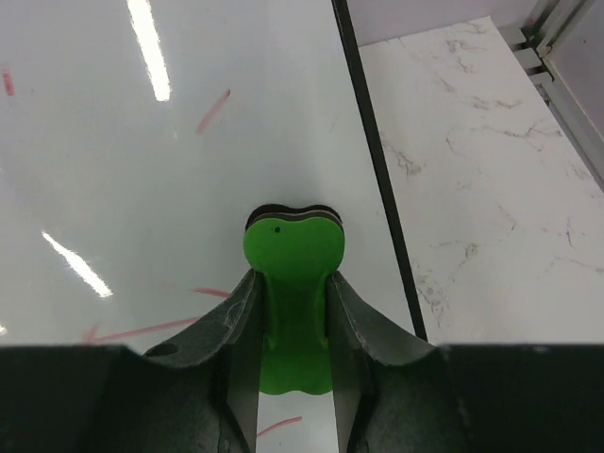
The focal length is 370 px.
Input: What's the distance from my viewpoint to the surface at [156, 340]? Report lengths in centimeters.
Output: That's 15.7 cm.
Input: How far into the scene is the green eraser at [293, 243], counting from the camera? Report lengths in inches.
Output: The camera is 5.2 in from the green eraser at [293, 243].
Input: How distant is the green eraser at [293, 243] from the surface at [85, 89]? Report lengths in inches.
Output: Somewhere around 3.6 in.
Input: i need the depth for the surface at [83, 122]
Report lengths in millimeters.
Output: It's about 132 mm away.
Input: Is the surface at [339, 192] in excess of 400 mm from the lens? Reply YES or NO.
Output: NO.
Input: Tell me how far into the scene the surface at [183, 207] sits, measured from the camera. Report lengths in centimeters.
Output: It's about 14.8 cm away.
